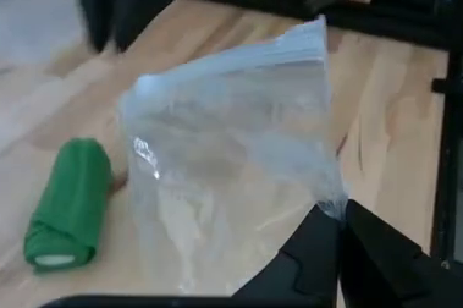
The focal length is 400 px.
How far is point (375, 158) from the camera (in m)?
0.416
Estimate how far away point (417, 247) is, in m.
0.074
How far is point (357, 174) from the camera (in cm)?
39.7
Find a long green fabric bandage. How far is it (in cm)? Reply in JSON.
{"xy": [66, 221], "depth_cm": 29.1}
